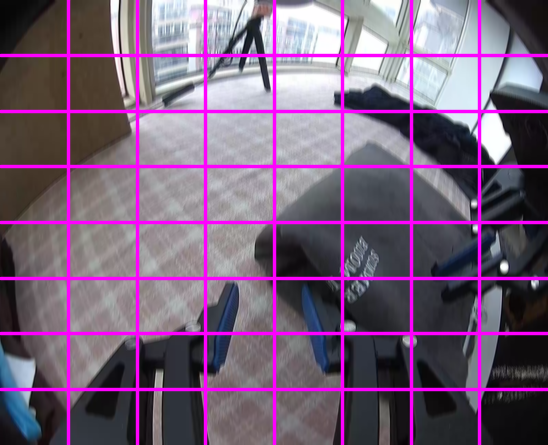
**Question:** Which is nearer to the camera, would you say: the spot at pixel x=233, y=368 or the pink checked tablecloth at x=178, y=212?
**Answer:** The spot at pixel x=233, y=368.

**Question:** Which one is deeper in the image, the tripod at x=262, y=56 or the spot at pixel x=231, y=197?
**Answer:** The tripod at x=262, y=56.

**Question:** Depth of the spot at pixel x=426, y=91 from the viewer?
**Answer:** 968 mm.

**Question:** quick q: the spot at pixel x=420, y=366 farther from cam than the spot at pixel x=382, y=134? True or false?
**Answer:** False.

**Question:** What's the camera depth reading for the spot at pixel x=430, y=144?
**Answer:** 338 mm.

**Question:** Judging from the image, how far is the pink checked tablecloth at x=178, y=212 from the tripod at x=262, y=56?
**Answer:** 407 mm.

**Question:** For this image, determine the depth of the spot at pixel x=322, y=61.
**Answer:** 673 mm.

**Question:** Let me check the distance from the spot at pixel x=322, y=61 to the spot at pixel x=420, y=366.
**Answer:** 1019 mm.

